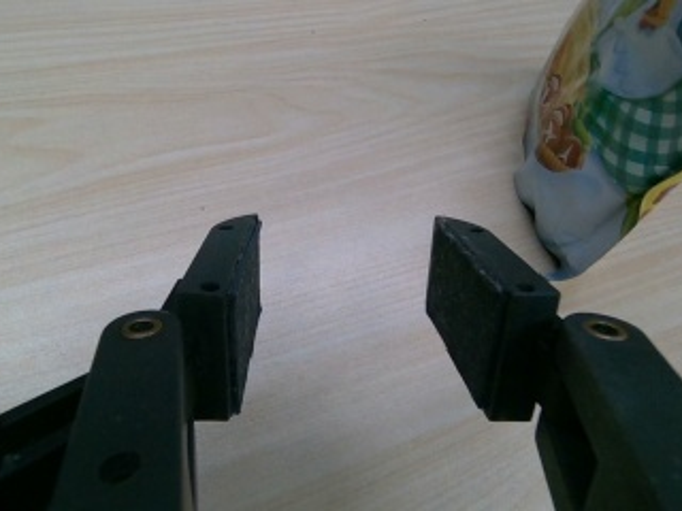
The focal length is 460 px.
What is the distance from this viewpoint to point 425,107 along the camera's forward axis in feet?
0.69

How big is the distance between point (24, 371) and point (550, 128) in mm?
185

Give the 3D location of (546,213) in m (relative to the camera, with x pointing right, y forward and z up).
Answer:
(0.072, 0.167, 0.015)

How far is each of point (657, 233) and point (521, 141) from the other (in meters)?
0.07

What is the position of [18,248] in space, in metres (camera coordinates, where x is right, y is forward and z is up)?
(-0.103, 0.142, 0.002)

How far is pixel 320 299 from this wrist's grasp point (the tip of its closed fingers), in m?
0.04

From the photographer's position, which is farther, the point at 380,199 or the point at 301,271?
the point at 380,199

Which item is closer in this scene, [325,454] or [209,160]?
[325,454]

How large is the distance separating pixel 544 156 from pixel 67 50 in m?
0.20

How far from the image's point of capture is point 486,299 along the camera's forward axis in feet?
0.28

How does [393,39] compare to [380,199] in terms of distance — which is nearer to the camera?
[380,199]

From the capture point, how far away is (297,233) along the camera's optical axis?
0.16 metres

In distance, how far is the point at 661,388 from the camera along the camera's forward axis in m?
0.06

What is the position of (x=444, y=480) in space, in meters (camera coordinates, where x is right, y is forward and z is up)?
(0.028, 0.128, -0.062)

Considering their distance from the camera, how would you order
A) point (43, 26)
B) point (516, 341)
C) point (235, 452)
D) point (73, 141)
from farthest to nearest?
point (43, 26) → point (73, 141) → point (235, 452) → point (516, 341)

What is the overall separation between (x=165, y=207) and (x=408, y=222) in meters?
0.09

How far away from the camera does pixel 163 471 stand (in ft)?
0.15

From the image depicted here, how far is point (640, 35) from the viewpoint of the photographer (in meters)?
0.13

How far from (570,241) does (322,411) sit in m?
0.10

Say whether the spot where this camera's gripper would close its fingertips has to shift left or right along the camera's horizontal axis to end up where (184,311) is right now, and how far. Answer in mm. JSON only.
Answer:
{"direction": "left", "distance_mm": 30}

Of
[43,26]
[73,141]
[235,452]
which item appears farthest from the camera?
[43,26]

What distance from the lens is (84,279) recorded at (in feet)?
0.46

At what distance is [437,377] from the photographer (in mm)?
144

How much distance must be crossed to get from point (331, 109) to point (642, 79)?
0.368ft

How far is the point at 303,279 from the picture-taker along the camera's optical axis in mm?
154

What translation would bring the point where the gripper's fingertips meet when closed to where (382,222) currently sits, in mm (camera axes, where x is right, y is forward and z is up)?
(12, 60, 14)

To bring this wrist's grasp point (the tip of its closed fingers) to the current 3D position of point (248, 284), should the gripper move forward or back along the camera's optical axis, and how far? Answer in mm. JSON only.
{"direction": "back", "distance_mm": 18}
